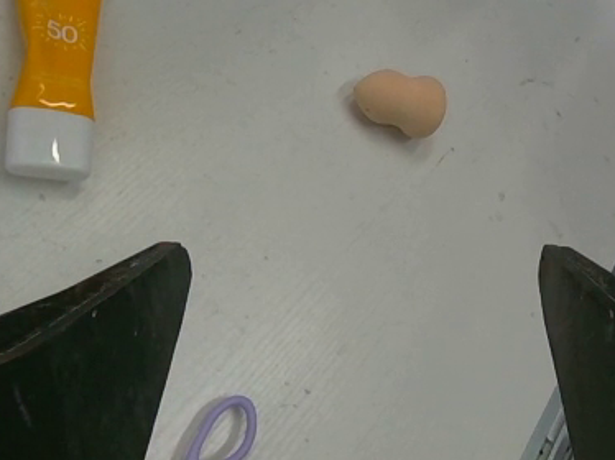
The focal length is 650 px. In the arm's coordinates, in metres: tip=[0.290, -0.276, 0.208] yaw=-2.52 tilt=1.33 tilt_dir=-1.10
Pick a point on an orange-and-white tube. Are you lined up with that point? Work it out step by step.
Orange-and-white tube: at (53, 63)
Spot straight below the gripper: (162, 359)
Gap right in the image: about -0.072 m
Gap up in the image: about 0.123 m
Image right, in the arm's axes = (cos(yaw), sin(yaw)) = (cos(-2.52), sin(-2.52)) = (-0.813, -0.582)
Image up, in the arm's axes = (-sin(yaw), cos(yaw)) = (0.582, -0.813)
Move = gap right * image right + gap up * image up = -0.072 * (-0.813, -0.582) + 0.123 * (0.582, -0.813) = (0.130, -0.058) m
Target = tip + move = (0.290, -0.276) + (0.130, -0.058) = (0.420, -0.334) m
Distance to move = sqrt(0.130^2 + (-0.058)^2) = 0.142 m
Lined up (within 0.02 m)? 0.142 >= 0.02, so no
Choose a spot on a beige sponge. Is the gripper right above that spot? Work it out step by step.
Beige sponge: at (400, 102)
Spot straight below the gripper: (162, 359)
Gap right in the image: about 0.110 m
Gap up in the image: about 0.154 m
Image right, in the arm's axes = (cos(yaw), sin(yaw)) = (cos(-2.52), sin(-2.52)) = (-0.813, -0.582)
Image up, in the arm's axes = (-sin(yaw), cos(yaw)) = (0.582, -0.813)
Move = gap right * image right + gap up * image up = 0.110 * (-0.813, -0.582) + 0.154 * (0.582, -0.813) = (0.000, -0.189) m
Target = tip + move = (0.290, -0.276) + (0.000, -0.189) = (0.290, -0.465) m
Distance to move = sqrt(0.000^2 + (-0.189)^2) = 0.189 m
Lined up (within 0.02 m)? 0.189 >= 0.02, so no
